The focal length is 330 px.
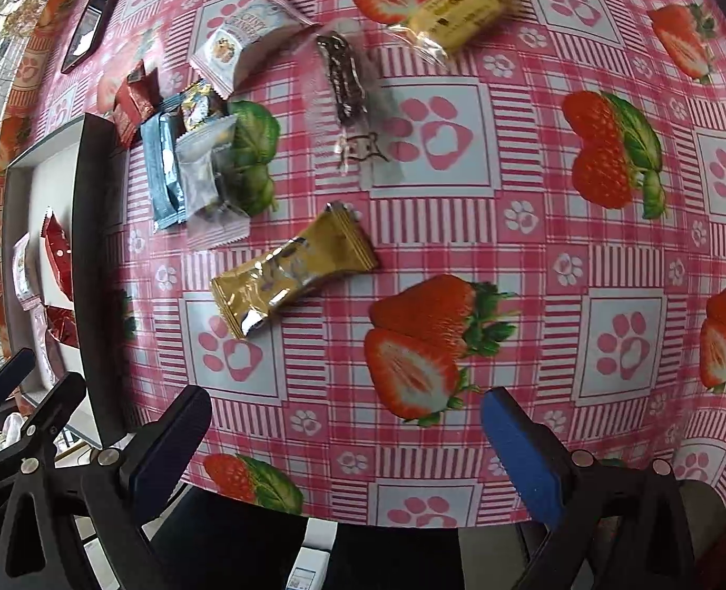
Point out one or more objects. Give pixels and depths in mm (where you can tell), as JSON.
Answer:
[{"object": "yellow snack", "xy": [456, 8]}, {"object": "clear-wrapped dark bar", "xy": [346, 88]}, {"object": "gold bar", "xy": [287, 274], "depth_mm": 166}]

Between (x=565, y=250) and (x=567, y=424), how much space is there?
0.363 feet

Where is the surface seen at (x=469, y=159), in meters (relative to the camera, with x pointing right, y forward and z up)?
(0.058, 0.158, 0.072)

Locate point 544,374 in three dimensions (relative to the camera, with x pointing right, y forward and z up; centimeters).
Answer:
(10.8, 16.8, -4.7)

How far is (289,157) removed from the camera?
0.172 m

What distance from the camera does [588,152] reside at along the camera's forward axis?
145 millimetres

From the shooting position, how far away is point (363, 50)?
15.6cm

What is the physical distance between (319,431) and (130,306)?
0.169 metres

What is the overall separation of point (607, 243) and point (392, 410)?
165mm

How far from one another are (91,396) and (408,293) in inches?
10.18

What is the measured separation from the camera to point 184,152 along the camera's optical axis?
166mm

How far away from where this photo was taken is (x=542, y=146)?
0.492ft

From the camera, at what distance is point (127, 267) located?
0.199 metres

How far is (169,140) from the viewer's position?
168mm

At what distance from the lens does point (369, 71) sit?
0.158 m

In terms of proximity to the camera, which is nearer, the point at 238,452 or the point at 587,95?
the point at 587,95
